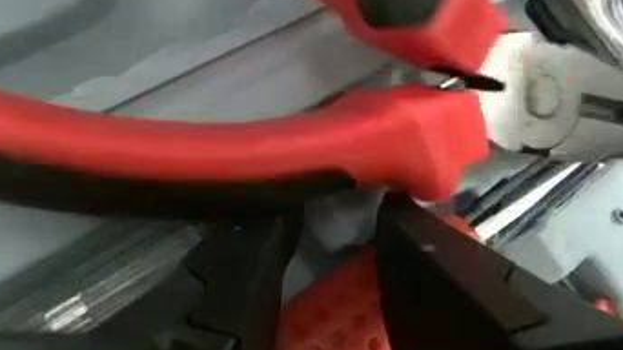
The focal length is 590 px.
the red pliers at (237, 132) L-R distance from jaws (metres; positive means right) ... -0.017
